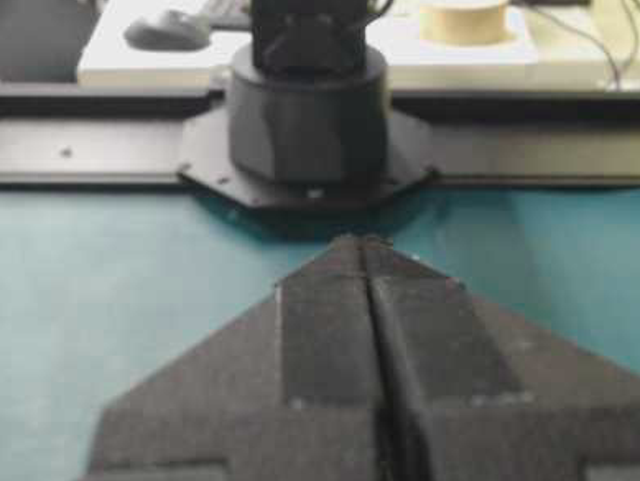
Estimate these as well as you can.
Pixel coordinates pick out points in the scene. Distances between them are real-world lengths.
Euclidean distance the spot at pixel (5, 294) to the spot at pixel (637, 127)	484 mm
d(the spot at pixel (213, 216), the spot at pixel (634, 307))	267 mm
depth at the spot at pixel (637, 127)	817 mm
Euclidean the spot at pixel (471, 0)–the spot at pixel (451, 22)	31 mm
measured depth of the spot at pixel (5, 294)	611 mm
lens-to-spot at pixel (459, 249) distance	652 mm
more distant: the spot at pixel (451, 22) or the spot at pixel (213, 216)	The spot at pixel (451, 22)
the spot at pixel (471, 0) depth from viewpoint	1041 mm
